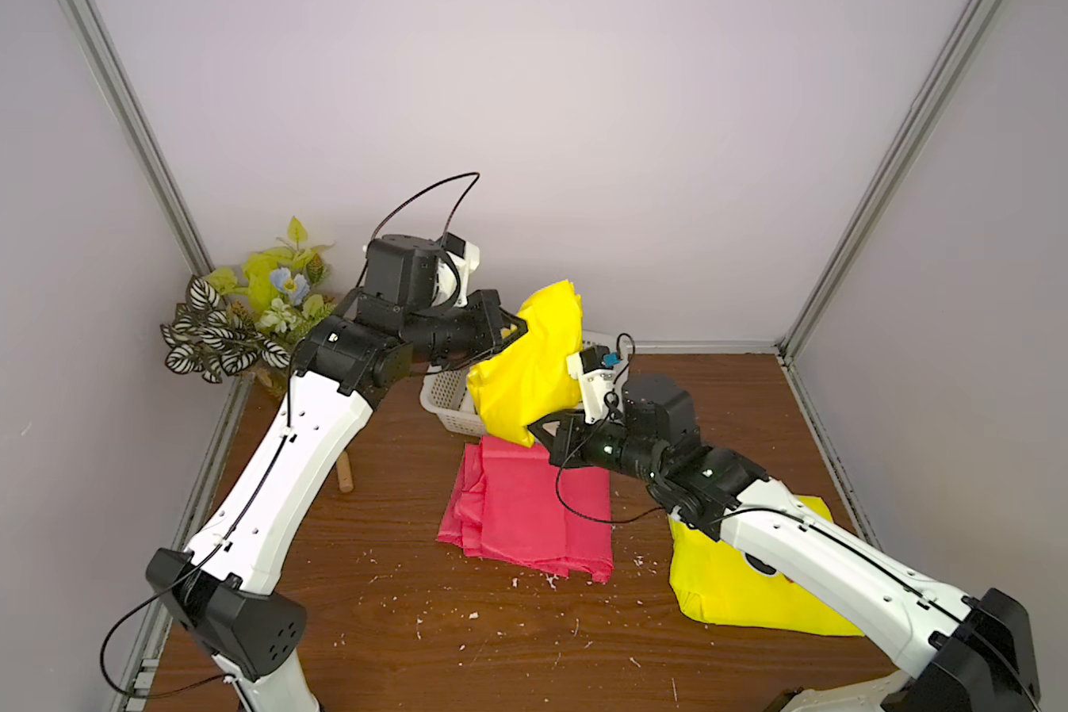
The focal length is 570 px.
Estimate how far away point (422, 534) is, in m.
0.964
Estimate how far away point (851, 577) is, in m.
0.462
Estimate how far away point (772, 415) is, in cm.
112.7
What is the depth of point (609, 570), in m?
0.907
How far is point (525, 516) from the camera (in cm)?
93.8
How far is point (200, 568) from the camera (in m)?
0.439
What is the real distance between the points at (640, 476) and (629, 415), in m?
0.080
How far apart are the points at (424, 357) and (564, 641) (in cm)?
51.4
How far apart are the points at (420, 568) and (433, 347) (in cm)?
47.1
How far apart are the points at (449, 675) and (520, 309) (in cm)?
52.9
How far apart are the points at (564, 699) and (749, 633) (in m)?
0.291
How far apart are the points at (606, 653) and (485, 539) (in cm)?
24.1
